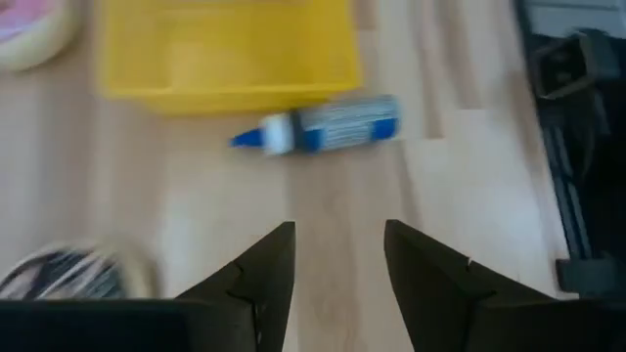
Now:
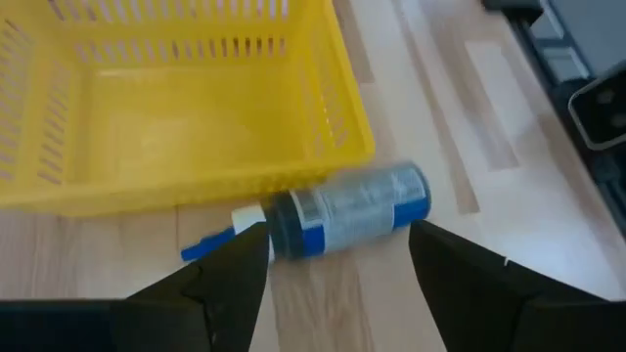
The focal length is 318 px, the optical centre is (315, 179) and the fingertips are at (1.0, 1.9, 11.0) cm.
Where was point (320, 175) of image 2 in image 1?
[323, 96]
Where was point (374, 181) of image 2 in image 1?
[361, 105]
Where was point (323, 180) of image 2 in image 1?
[326, 100]
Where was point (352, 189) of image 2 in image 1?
[345, 109]
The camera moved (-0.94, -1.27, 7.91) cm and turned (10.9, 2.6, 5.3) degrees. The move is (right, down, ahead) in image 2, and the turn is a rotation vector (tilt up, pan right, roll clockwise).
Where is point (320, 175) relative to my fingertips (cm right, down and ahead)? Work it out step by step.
Same point in image 1: (323, 96)
Lens distortion: small
With the camera's turn undone = (323, 96) rotated by (-10.9, -2.6, -5.3) degrees = (304, 158)
Parallax in y = 158 - 175 = -17 px
Pixels from centre = 158 - 179 = -21 px
Depth = (focal length * move down - pixels from centre * move ahead) / parallax = (318 * (-1.27) - (-21) * 7.91) / (-17) = (-403.86 - (-166.11)) / (-17) = -237.75 / (-17) = 14.0 cm
Right of the camera = (x - centre x) * depth / focal length = (320 - 315) * 14.0 / 318 = 0.2 cm
Down from the camera = (y - centre y) * depth / focal length = (175 - 179) * 14.0 / 318 = -0.2 cm
From the fingertips = (right, down, depth) - fingertips = (0.2, -0.2, 14.0) - (1.0, 1.9, 11.0) = (-0.8, -2.1, 3.0) cm
Is that point where the fingertips would close? no
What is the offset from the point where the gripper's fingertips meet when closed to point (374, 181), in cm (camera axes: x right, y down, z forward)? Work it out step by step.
Same point in image 1: (361, 105)
Lens distortion: small
With the camera's turn undone = (361, 105) rotated by (-10.9, -2.6, -5.3) degrees = (341, 164)
Parallax in x = 341 - 374 = -33 px
Pixels from centre = 341 - 315 = 26 px
Depth = (focal length * move right - pixels from centre * move ahead) / parallax = (318 * (-0.94) - 26 * 7.91) / (-33) = (-298.92 - 205.66) / (-33) = -504.58 / (-33) = 15.3 cm
Right of the camera = (x - centre x) * depth / focal length = (374 - 315) * 15.3 / 318 = 2.8 cm
Down from the camera = (y - centre y) * depth / focal length = (181 - 179) * 15.3 / 318 = 0.1 cm
From the fingertips = (right, down, depth) - fingertips = (2.8, 0.1, 15.3) - (1.0, 1.9, 11.0) = (1.8, -1.8, 4.3) cm
Is that point where the fingertips would close? no
